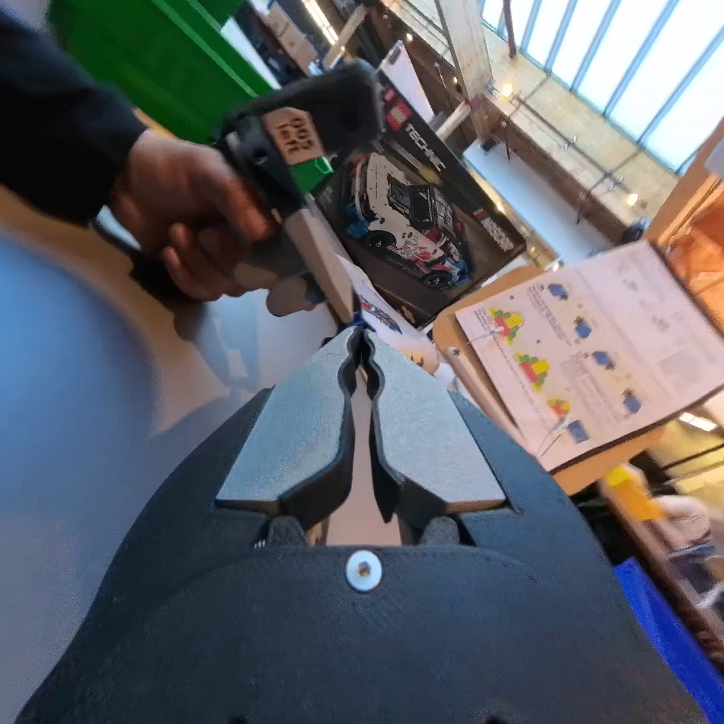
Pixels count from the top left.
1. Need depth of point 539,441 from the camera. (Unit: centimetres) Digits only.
45.9
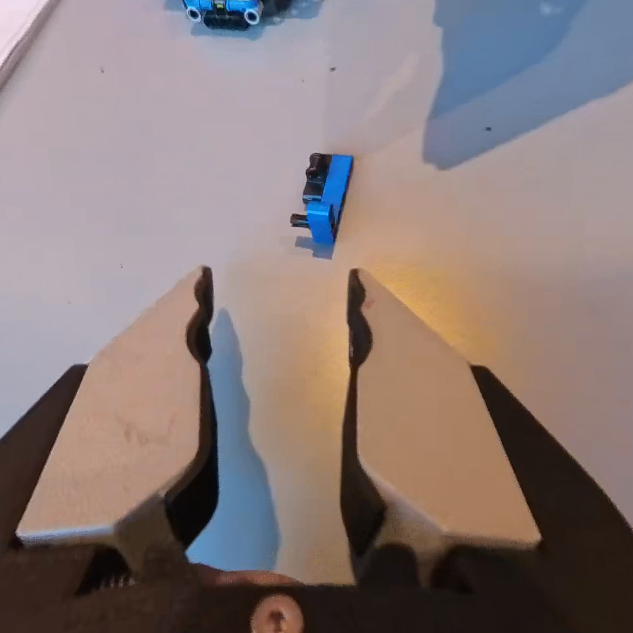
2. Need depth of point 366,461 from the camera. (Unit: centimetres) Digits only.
7.3
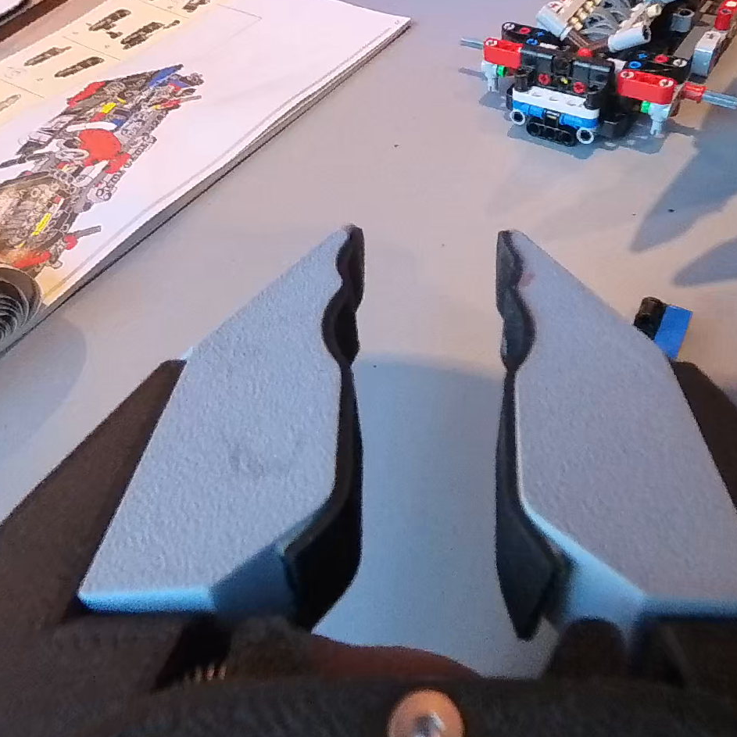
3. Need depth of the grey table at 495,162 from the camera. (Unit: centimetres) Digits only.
26.1
